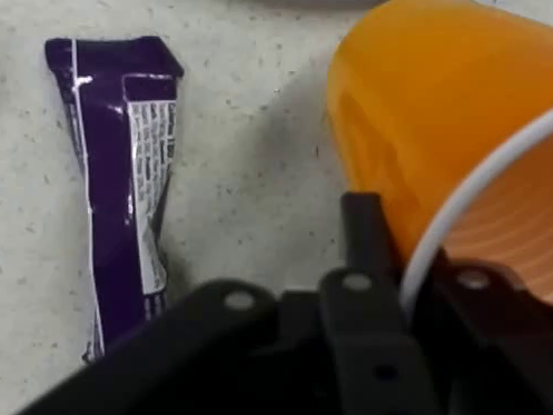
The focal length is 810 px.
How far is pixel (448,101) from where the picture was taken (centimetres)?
15.3 cm.
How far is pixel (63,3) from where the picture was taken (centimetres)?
27.5 cm.
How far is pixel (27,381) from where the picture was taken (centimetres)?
34.4 cm.
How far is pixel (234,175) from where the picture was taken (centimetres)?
31.7 cm.
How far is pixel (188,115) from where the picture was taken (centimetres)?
30.2 cm.
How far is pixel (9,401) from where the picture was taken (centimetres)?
34.7 cm.
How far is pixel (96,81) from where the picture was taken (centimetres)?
27.2 cm.
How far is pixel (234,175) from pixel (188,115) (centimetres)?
3.1 cm.
